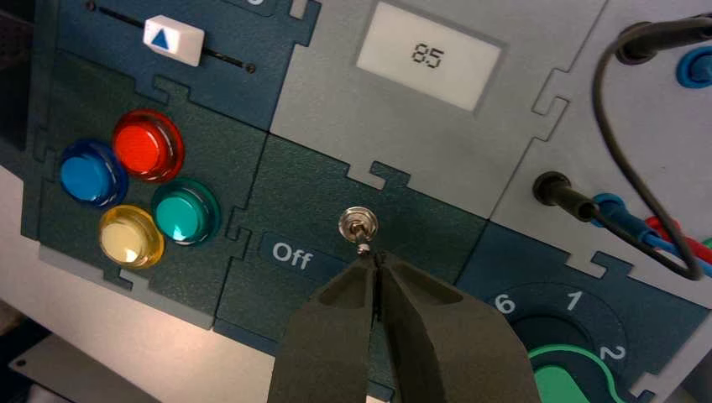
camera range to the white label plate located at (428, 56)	0.135 m
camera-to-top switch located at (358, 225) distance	0.155 m
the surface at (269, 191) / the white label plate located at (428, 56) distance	0.086 m
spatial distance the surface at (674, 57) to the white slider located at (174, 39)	0.178 m
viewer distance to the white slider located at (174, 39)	0.130 m
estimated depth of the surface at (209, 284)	0.175 m
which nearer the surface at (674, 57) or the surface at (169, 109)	The surface at (674, 57)
